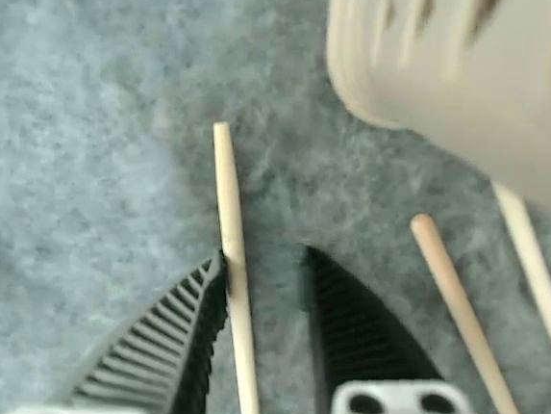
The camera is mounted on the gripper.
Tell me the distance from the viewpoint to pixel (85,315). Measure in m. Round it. Depth: 0.12 metres.
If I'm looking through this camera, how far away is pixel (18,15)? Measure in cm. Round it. Roughly 10 centimetres.
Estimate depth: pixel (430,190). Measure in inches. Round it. 5 inches.
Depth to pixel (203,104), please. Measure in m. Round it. Around 0.11 metres.
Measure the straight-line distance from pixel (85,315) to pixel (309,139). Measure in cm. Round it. It's about 8 centimetres.
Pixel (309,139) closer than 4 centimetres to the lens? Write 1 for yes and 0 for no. 0
